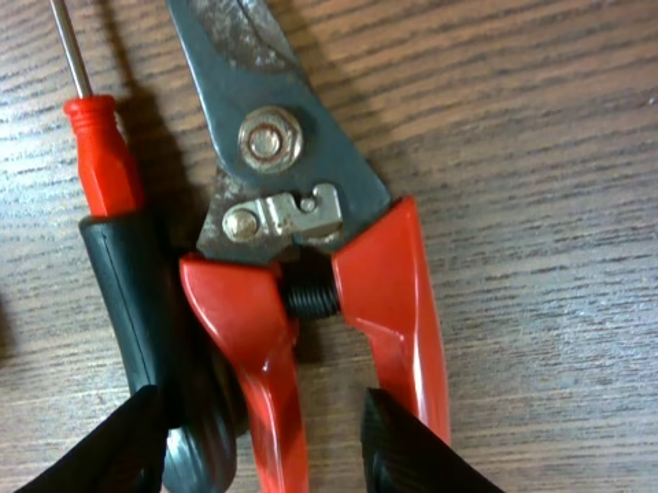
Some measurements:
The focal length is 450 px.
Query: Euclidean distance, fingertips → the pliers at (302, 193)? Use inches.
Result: roughly 1.8 inches
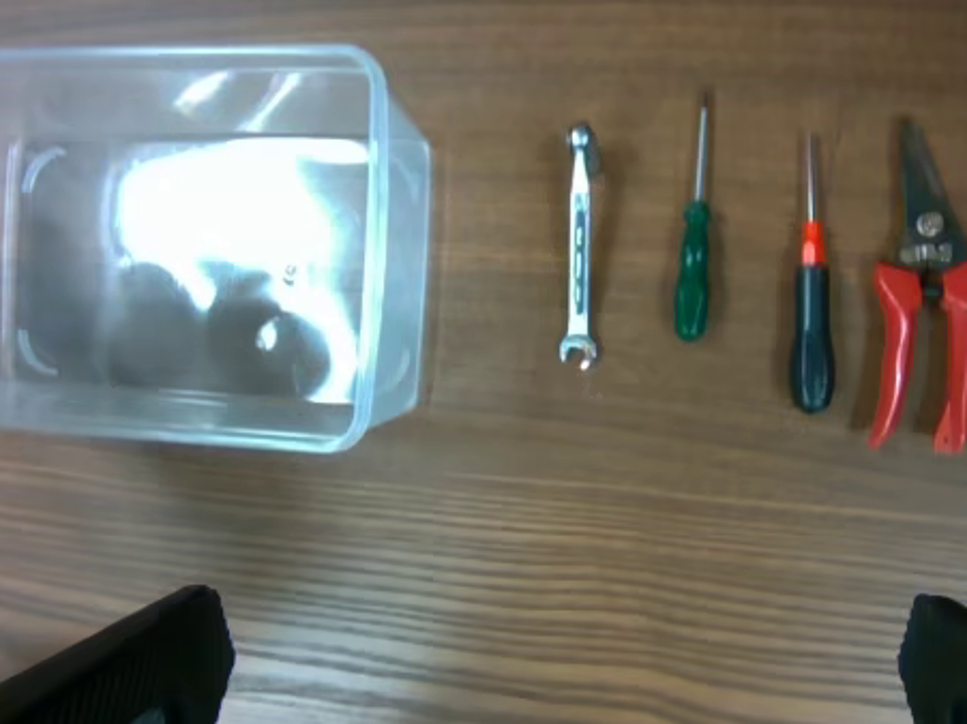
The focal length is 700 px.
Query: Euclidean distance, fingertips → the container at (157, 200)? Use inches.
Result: roughly 17.7 inches
